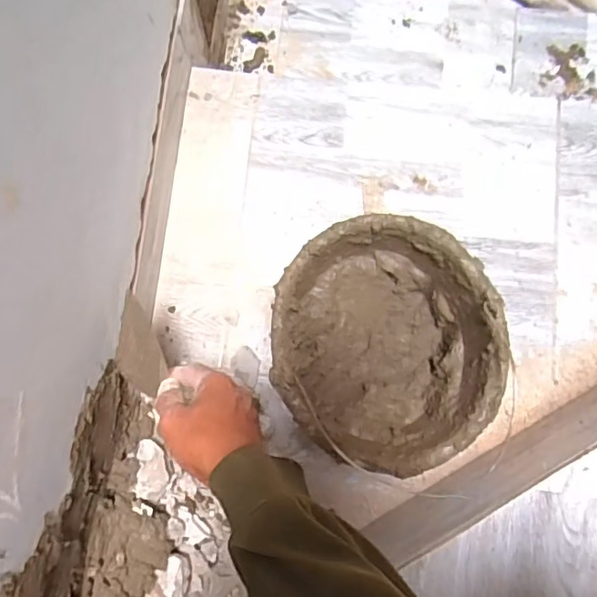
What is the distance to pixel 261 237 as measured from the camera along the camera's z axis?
72.0 centimetres

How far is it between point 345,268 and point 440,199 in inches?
7.64

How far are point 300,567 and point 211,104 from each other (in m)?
0.604

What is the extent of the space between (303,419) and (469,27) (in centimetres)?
77.3

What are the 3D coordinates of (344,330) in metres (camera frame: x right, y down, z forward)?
(0.051, 0.036, 0.628)

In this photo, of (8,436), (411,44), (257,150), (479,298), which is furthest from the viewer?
(411,44)

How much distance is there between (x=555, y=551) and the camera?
0.482 meters

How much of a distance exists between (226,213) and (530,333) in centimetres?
40.8

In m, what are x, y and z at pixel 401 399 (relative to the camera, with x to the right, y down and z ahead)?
(0.113, 0.110, 0.615)

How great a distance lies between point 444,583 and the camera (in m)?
0.476

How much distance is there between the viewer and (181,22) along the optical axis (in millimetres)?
690

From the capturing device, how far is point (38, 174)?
0.392 metres

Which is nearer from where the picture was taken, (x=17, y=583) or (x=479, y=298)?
(x=17, y=583)

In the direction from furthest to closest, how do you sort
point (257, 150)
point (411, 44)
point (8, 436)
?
point (411, 44), point (257, 150), point (8, 436)

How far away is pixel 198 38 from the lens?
30.71 inches

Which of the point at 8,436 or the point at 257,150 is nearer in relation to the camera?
the point at 8,436

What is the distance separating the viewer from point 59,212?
1.408ft

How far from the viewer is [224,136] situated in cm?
74.6

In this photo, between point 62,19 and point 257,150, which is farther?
point 257,150

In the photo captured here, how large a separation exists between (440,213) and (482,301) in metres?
0.204

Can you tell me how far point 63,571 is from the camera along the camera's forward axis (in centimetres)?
50.7

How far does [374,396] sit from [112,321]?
283 mm

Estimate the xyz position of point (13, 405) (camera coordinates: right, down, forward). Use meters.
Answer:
(-0.198, 0.074, 0.391)
